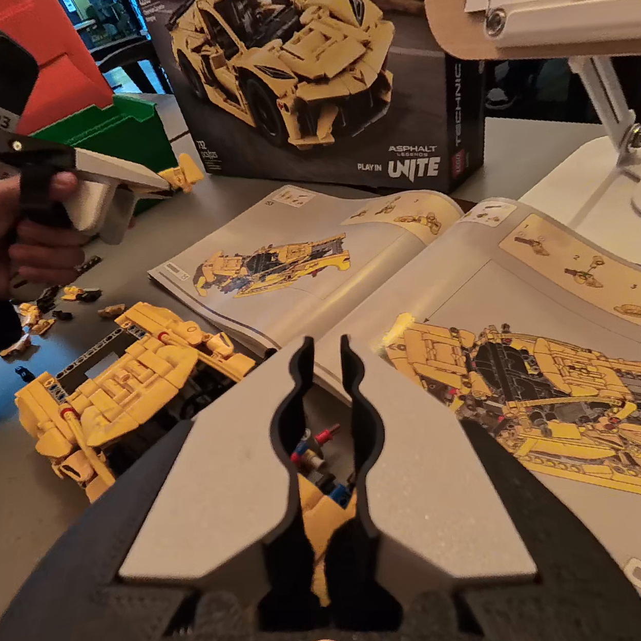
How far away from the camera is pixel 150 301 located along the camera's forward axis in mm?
418

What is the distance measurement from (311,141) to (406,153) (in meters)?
0.12

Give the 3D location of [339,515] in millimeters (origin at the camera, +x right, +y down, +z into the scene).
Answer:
(8, 82, 160)

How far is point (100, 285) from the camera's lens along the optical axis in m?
0.48

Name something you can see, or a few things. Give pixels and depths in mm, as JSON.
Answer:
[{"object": "small yellow lego sub-assembly", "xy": [184, 176], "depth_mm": 347}, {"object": "half-built yellow lego car", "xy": [117, 392], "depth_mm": 213}, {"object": "green bin", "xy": [117, 125], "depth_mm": 549}, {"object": "open instruction booklet", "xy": [373, 274], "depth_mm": 303}]

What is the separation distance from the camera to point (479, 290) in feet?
0.83

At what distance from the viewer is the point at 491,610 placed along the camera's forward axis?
0.05 meters

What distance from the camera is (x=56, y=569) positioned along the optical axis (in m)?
0.06

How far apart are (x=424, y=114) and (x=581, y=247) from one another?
0.586ft

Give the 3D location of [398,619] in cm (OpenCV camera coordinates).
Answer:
(3.2, 12.4, 15.2)

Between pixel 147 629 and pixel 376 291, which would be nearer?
pixel 147 629

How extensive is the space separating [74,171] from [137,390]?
209mm

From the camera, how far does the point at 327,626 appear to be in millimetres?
156

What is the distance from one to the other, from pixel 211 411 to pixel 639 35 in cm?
24.8

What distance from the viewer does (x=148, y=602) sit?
0.181 ft

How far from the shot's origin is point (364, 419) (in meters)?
0.10
